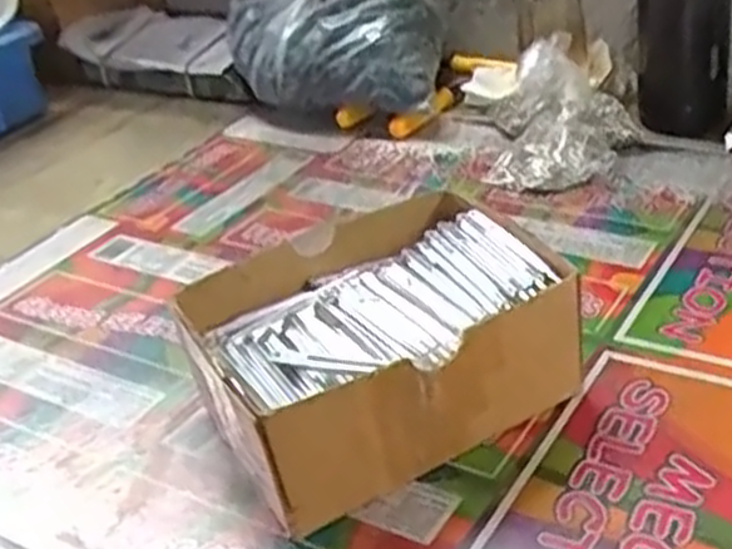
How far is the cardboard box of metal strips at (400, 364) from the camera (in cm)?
45.1
